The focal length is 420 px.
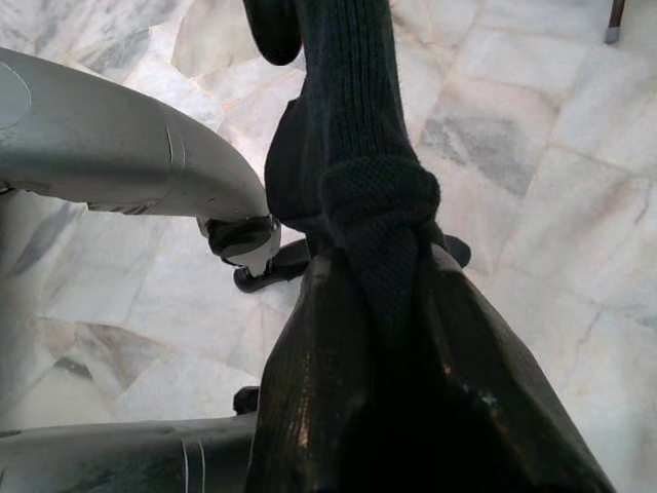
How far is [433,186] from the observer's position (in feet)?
0.256

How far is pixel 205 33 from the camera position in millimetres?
1083

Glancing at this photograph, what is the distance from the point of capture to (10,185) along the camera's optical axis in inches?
9.54

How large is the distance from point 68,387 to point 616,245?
3.667ft

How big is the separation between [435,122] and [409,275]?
2.897 feet

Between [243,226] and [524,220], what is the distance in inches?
22.34

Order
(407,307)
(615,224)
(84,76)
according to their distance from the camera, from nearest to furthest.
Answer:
(407,307)
(84,76)
(615,224)

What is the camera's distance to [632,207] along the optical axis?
2.493 ft

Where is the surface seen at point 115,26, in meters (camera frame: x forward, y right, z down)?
(1.157, -0.597, -0.597)

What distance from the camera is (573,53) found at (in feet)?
2.906

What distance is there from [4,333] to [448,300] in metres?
1.163

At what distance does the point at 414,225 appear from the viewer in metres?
0.074

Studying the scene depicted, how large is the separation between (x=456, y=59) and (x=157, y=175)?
0.831 m

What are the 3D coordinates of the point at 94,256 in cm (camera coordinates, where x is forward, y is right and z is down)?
(94.1, -53.4, 4.1)

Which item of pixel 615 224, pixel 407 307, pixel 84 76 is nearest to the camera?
pixel 407 307

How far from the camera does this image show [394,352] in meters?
0.066

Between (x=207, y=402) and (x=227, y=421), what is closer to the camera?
(x=227, y=421)

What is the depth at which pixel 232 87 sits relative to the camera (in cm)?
100.8

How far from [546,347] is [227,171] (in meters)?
0.626

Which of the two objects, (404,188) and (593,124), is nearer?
(404,188)

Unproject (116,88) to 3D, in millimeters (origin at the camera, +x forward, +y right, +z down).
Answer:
(287, -148, -104)

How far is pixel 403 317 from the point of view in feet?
0.219

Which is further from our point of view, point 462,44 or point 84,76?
point 462,44
